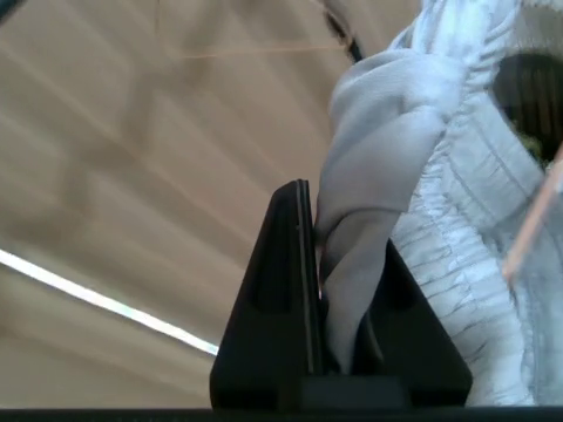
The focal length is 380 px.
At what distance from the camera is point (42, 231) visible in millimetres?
669

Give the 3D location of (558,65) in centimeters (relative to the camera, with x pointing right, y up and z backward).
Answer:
(70.8, 37.3, -94.7)

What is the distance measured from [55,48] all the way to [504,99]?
115.9 cm

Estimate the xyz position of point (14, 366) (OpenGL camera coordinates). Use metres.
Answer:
(-0.486, -0.284, -0.698)

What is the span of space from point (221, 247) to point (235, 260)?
0.179 feet

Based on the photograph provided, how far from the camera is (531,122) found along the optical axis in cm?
112.8

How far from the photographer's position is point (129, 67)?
27.05 inches

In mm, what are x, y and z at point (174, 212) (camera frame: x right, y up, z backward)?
(-226, -3, -810)

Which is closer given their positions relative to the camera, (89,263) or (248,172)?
(89,263)

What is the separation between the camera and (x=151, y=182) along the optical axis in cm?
76.9

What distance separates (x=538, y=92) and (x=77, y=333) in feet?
4.267

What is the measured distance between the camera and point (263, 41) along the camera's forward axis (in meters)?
0.843

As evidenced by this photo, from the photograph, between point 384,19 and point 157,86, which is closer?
point 157,86

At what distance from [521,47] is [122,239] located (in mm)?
1095

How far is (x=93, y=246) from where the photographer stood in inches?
28.85

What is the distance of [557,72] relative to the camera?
0.960 meters

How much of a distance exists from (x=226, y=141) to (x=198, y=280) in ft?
1.086

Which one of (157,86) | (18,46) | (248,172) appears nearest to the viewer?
(18,46)

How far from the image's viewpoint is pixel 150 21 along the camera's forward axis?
2.266ft

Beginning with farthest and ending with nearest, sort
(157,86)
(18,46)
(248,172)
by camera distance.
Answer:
(248,172)
(157,86)
(18,46)

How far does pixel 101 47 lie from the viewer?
0.652m

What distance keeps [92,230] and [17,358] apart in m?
0.267

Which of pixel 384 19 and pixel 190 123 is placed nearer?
pixel 190 123
